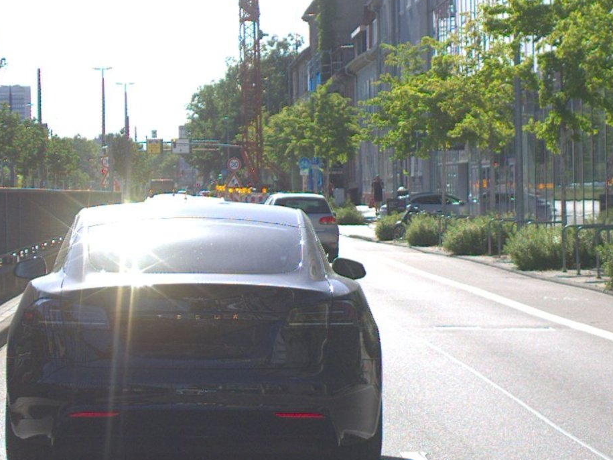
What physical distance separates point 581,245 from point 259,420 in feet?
111

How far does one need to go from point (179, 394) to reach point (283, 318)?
24.2 inches

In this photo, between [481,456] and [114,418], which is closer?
[114,418]

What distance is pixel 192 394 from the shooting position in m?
10.5

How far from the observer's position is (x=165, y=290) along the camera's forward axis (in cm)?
1108

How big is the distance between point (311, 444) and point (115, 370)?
39.6 inches

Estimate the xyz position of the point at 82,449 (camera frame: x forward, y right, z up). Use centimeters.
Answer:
(1093, -107, -104)

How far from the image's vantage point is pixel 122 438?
10.8 metres

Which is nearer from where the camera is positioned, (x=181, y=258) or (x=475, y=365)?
(x=181, y=258)

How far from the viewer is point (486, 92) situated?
54109 millimetres

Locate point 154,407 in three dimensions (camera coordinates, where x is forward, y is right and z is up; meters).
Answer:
(10.84, -0.72, -0.83)

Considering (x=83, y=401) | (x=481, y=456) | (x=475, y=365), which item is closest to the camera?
(x=83, y=401)

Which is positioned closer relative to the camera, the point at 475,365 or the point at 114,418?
the point at 114,418

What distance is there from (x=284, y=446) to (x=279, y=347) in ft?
1.53

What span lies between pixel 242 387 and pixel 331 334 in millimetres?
536

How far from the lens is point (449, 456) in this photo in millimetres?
13041

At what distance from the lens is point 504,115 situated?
54.6 metres

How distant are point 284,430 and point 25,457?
1.42 m

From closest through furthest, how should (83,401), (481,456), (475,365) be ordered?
(83,401) → (481,456) → (475,365)

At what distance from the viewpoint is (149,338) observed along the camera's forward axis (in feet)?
35.7

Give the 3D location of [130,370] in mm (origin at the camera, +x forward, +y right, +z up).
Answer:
(10790, -825, -656)

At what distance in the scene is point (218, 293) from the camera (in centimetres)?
1092

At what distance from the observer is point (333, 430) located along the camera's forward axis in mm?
10886
